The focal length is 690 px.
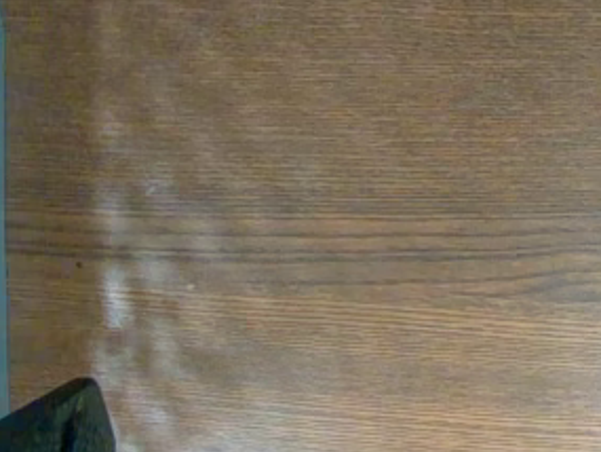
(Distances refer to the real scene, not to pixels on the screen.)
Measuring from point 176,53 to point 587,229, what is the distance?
18.6cm

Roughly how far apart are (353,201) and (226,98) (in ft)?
0.224

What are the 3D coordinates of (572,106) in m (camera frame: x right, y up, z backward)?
(0.107, 0.047, -0.255)

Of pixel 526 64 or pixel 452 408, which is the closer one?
pixel 526 64

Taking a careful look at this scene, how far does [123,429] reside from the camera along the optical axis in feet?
1.159

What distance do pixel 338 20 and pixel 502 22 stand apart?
66mm

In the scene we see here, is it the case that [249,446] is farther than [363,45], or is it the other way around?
[249,446]

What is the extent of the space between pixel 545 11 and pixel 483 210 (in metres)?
0.084

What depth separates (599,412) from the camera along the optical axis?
284mm

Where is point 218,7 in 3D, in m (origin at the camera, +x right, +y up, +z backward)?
(-0.033, 0.090, -0.287)

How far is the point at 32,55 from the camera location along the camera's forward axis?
317mm

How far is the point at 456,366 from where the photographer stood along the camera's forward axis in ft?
0.976

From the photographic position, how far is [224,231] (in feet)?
1.024

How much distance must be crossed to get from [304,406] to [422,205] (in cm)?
10.9

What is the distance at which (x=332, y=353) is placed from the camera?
0.313 meters

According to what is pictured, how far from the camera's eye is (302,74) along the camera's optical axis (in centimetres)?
28.4

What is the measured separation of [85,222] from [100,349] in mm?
60

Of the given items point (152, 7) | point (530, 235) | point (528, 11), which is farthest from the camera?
point (152, 7)

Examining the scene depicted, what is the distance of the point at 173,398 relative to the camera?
341 mm

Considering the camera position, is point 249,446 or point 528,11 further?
point 249,446

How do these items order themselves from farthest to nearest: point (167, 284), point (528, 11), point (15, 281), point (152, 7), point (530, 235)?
point (15, 281)
point (167, 284)
point (152, 7)
point (530, 235)
point (528, 11)

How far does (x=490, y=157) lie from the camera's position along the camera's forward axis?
27.0 centimetres

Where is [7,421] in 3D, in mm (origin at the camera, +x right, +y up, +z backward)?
(-32, -22, -89)
